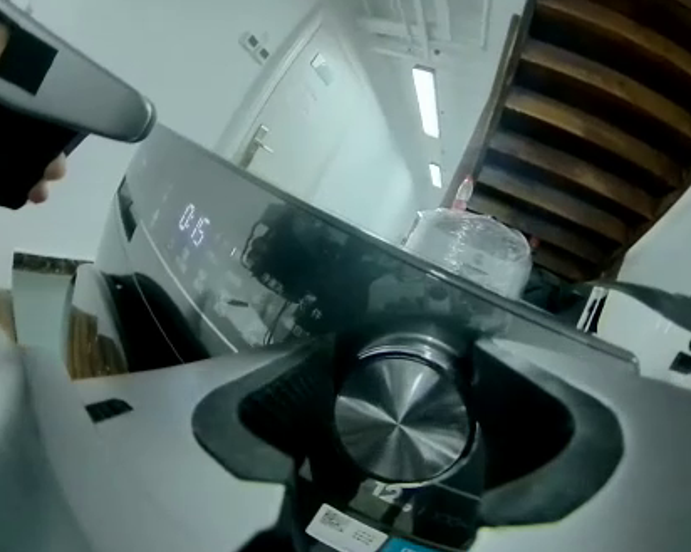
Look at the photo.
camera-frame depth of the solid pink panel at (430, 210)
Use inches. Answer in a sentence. This photo doesn't show any solid pink panel.
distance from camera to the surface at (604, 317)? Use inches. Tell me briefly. About 26.3 in from the camera.
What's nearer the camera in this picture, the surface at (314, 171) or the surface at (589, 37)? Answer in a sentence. The nearer one is the surface at (589, 37).
